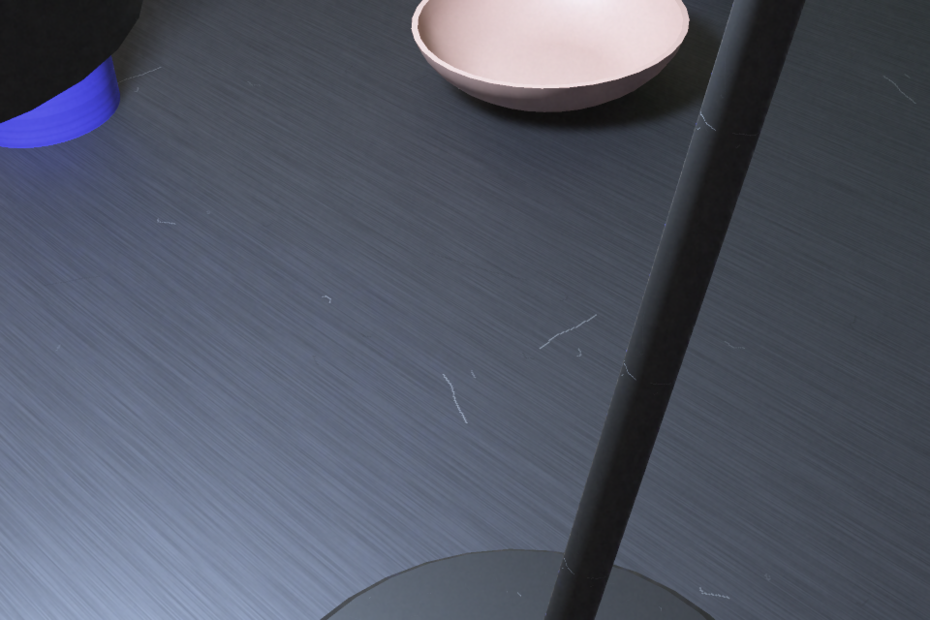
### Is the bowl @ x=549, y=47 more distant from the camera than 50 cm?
Yep.

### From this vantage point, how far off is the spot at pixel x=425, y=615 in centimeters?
41.5

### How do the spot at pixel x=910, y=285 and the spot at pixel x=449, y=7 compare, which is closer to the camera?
spot at pixel x=910, y=285

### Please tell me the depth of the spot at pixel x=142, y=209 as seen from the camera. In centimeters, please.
62.2

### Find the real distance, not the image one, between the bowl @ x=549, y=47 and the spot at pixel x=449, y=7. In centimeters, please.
5.6

